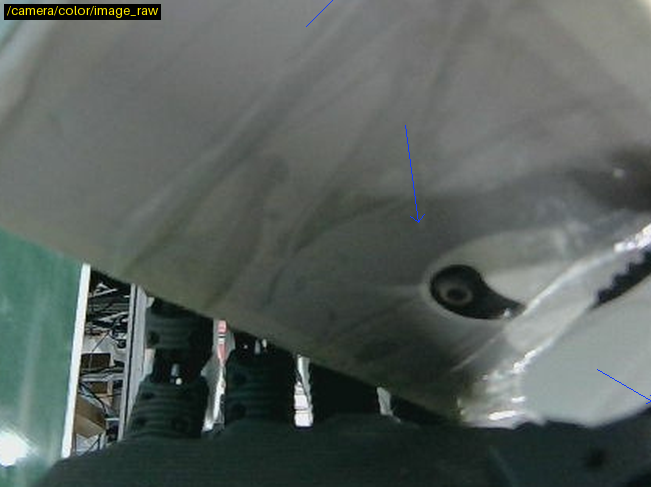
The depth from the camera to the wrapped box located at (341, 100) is 3.5 inches.
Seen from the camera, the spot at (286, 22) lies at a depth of 3.2 inches.
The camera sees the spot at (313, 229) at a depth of 4.1 inches.
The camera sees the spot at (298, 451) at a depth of 4.0 inches.
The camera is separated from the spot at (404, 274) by 4.3 inches.
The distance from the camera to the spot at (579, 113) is 3.6 inches.
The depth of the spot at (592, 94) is 3.5 inches.
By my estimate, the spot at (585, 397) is 3.7 inches from the camera.
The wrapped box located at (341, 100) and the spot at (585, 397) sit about 1.9 inches from each other.
